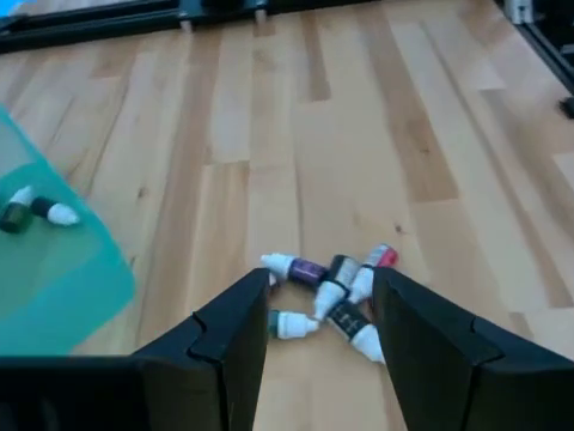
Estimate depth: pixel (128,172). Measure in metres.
0.382m

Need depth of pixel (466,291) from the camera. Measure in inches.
10.4in

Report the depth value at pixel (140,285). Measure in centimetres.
30.0cm

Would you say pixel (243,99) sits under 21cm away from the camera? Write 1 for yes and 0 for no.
0

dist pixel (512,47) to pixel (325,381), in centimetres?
42.2cm

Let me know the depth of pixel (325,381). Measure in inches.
9.4in

